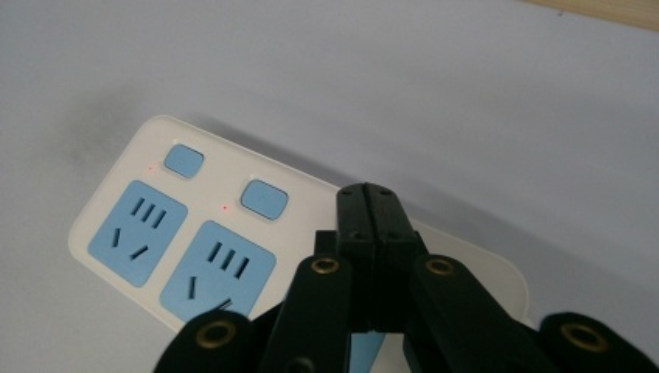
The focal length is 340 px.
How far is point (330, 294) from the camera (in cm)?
6.2
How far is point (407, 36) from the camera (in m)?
0.170
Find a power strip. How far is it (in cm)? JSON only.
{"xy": [202, 216], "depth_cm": 12.7}
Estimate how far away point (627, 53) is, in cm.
14.4
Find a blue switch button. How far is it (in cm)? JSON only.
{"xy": [264, 198], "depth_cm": 12.4}
